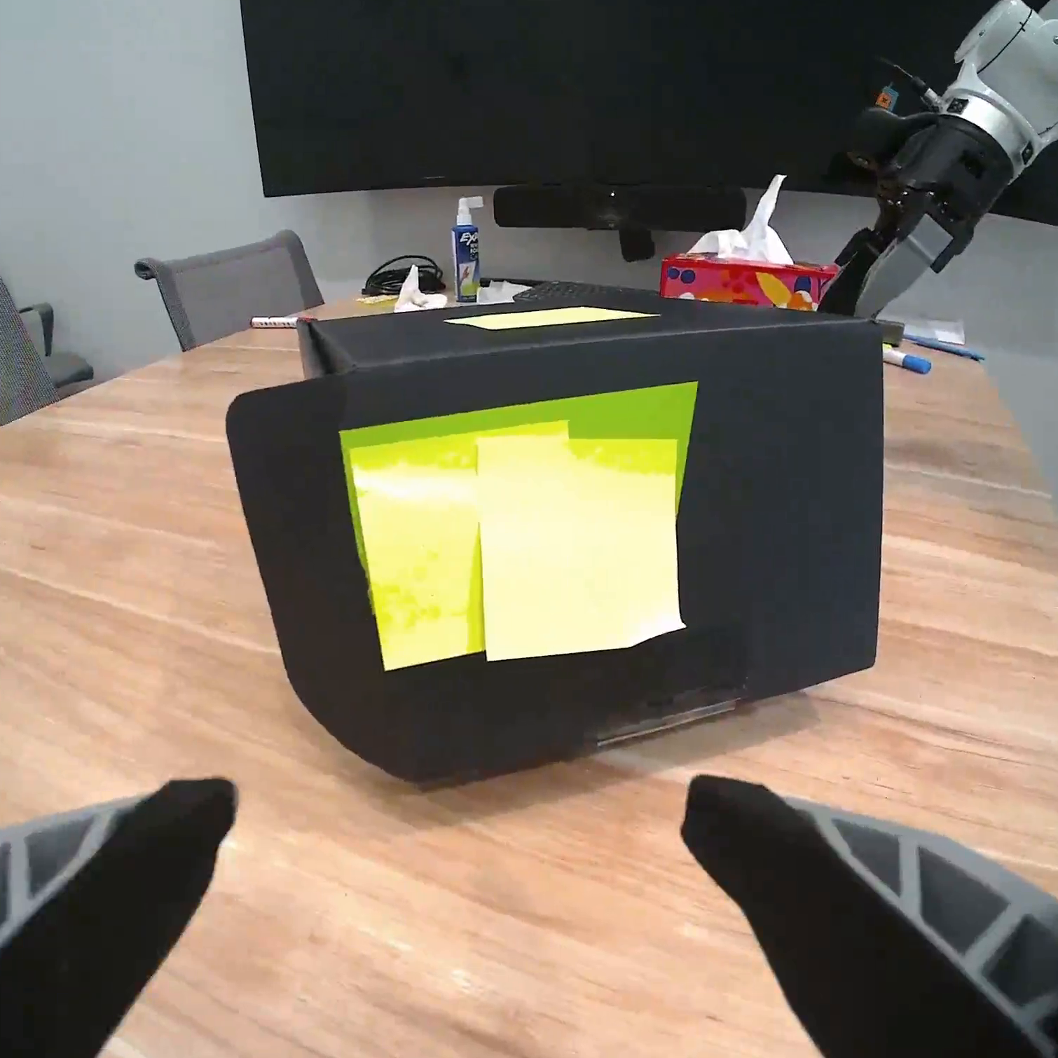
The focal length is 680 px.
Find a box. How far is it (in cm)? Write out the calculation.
Position in the image: (778, 520)
Edges: (258, 567), (883, 482)
Span in the image = √((883 - 258)² + (567 - 482)²) = 631 px
True span ≈ 25.9 cm
Distance = focal length · true span / span in the image = 680 · 25.9 / 631 = 27.9 cm
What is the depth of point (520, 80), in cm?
110.6
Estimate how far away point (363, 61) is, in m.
1.19
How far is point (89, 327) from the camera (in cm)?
204.2
